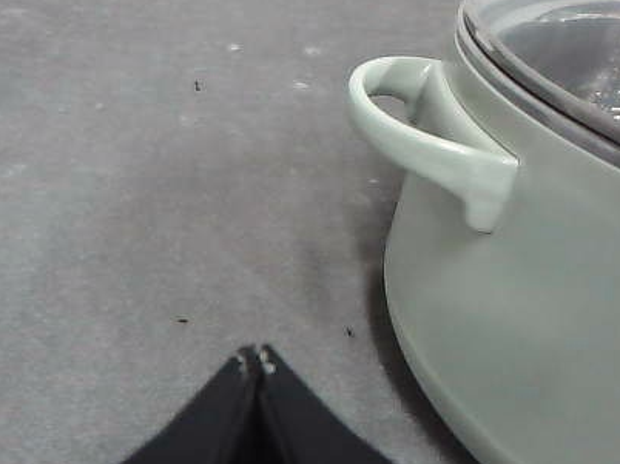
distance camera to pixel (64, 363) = 0.274 m
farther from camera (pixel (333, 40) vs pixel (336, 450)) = pixel (333, 40)
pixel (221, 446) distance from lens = 0.091 m
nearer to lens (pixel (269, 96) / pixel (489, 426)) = pixel (489, 426)
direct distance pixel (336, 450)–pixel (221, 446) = 0.015 m
